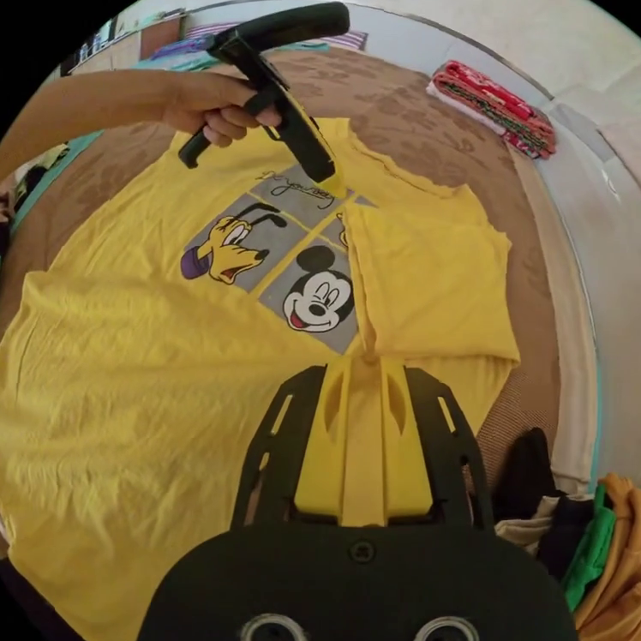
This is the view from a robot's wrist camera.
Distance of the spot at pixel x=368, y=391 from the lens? approximately 27.0 centimetres
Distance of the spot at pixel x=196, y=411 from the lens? approximately 23.8 centimetres
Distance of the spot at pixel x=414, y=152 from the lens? approximately 54.2 centimetres
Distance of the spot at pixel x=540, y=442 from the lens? approximately 23.4 centimetres
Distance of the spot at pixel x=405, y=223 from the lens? approximately 39.1 centimetres
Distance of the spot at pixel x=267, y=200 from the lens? approximately 37.2 centimetres
